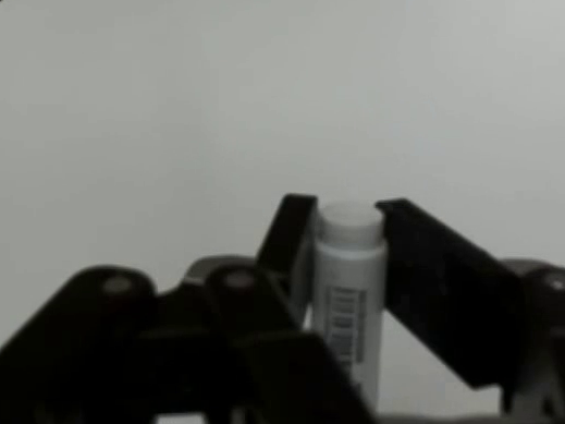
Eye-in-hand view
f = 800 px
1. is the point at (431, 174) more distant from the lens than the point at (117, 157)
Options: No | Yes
No
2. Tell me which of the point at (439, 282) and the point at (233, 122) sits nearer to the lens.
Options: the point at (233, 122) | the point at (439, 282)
the point at (439, 282)
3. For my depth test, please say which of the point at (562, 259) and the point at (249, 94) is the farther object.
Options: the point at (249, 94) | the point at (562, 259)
the point at (249, 94)
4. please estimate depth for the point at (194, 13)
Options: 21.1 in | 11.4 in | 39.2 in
21.1 in
